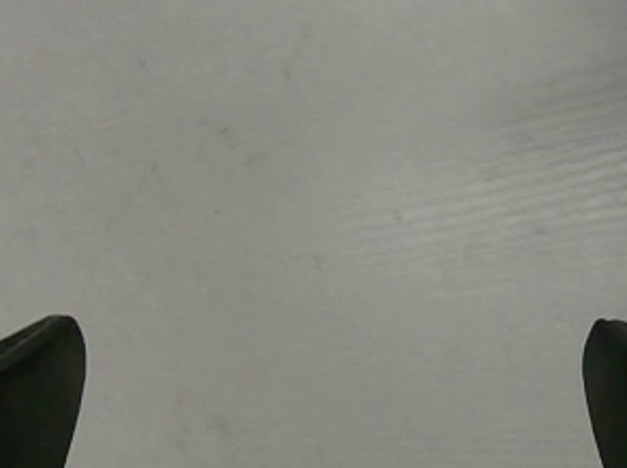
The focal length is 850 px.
[INFO] the point at column 424, row 103 depth: 254 millimetres.
[INFO] foreground pick, the point at column 153, row 18 vs the point at column 561, row 65: The point at column 561, row 65.
[INFO] depth to the point at column 82, row 319: 369 millimetres.
